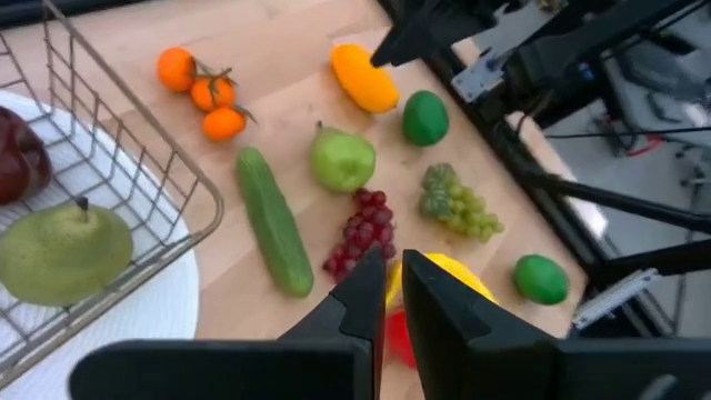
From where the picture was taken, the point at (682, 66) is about one hundred fourteen centimetres away.
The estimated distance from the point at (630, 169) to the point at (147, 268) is three hundred sixty-five centimetres.
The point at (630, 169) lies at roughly two hundred ninety-nine centimetres from the camera.
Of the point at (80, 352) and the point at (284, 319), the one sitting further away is the point at (284, 319).
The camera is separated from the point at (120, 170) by thirty-four centimetres.
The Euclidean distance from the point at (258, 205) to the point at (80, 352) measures nineteen centimetres.
